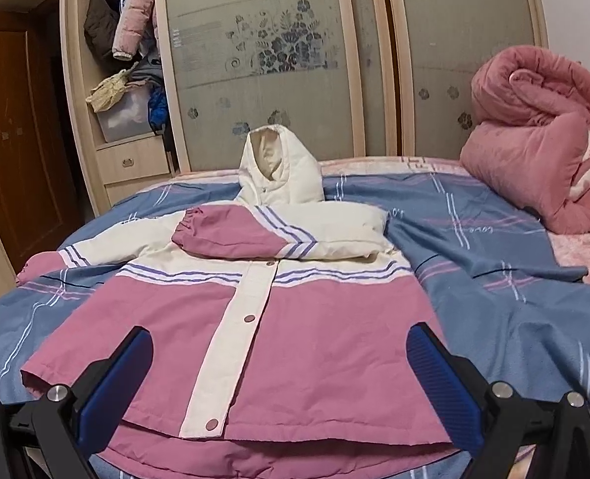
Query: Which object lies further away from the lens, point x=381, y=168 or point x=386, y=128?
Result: point x=386, y=128
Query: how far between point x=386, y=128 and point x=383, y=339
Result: approx. 111.9 cm
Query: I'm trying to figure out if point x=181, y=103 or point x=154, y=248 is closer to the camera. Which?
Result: point x=154, y=248
